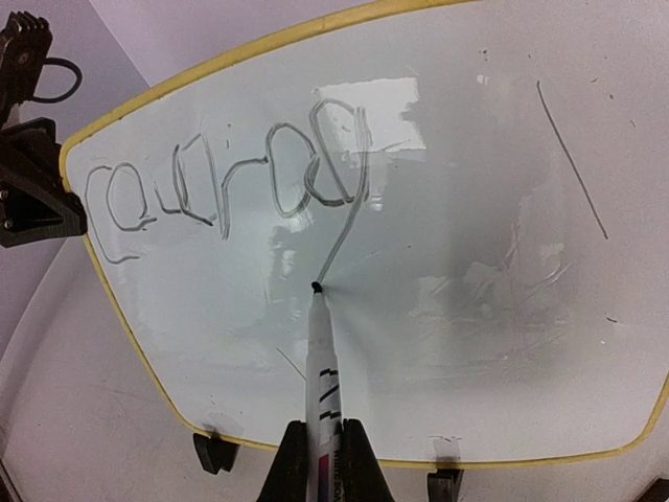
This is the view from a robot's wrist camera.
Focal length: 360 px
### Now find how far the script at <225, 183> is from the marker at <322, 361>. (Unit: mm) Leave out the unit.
77

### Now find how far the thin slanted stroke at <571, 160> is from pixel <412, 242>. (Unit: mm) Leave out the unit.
62

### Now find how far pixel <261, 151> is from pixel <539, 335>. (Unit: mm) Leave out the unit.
128

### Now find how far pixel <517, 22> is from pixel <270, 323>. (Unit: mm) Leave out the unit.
152

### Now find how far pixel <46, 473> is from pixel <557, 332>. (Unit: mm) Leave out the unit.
497

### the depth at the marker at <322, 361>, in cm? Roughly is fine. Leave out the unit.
11

